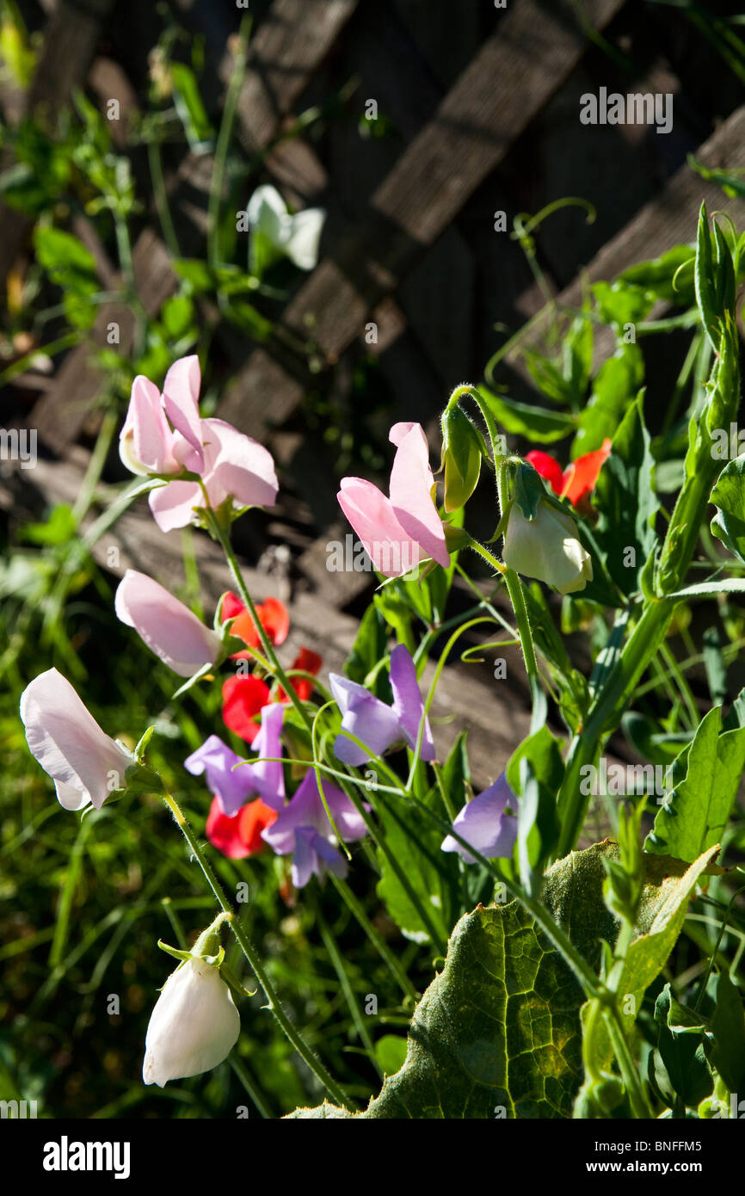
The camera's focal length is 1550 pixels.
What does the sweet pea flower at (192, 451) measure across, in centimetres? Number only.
2.9

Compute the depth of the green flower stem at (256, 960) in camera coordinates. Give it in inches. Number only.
13.9

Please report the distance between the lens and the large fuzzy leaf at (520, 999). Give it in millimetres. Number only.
349

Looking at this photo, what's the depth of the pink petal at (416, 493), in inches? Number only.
13.3

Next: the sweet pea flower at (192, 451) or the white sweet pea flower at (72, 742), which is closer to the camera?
white sweet pea flower

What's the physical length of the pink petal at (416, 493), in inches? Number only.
1.2

